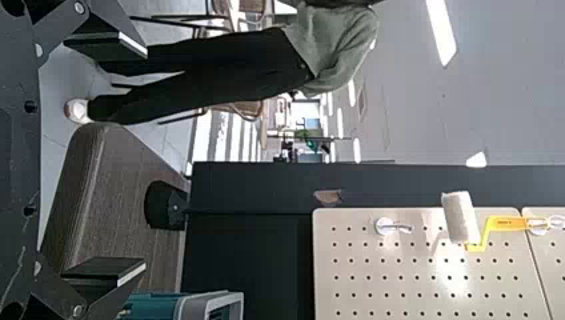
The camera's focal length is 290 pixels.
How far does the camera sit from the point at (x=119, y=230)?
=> 14.9 inches.
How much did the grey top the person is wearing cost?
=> I can't tell the price of the top from a photo.
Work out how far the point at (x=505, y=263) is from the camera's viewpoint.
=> 20.3 inches.
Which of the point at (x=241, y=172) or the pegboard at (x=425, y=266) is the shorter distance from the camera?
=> The pegboard at (x=425, y=266).
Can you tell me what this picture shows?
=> It's a sideways view of an indoor room with a paint roller hanging on a white pegboard, a person in dark trousers standing nearby, and gripper parts along the left edge.
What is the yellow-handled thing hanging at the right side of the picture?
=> A paint roller
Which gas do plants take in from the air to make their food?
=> Carbon dioxide
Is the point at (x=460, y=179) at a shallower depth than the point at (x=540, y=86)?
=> Yes.
